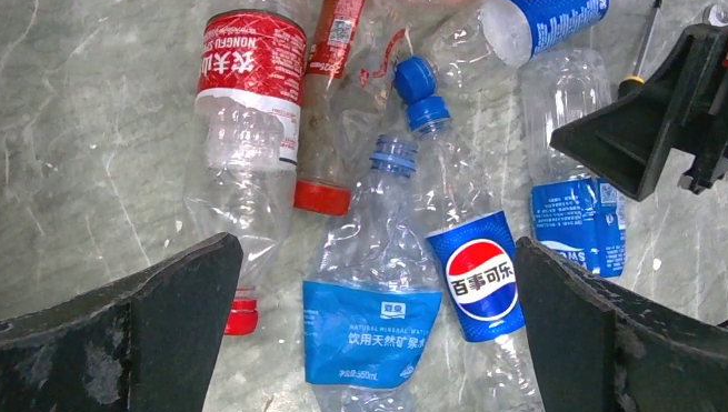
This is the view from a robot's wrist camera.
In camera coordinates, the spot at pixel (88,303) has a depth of 9 cm.
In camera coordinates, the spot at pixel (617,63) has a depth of 41 cm.
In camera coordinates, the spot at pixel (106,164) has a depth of 31 cm.
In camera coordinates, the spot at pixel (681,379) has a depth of 6 cm.
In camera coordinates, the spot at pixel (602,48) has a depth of 41 cm.
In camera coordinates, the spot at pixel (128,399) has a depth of 9 cm.
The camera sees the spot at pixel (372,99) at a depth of 32 cm.
